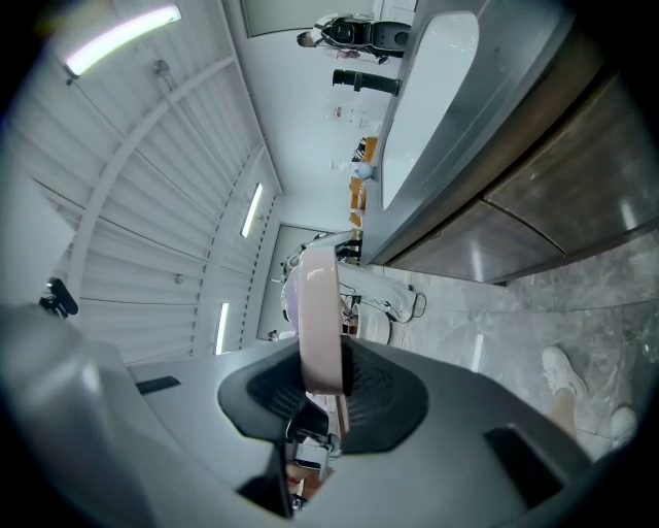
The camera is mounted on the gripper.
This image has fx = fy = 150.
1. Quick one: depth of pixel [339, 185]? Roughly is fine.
4.2m
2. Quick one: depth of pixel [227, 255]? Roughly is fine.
2.9m
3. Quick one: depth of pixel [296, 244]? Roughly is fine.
4.7m
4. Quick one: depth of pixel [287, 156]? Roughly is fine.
3.3m
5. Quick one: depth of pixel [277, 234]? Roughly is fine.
4.6m
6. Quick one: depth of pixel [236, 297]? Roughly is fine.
3.4m
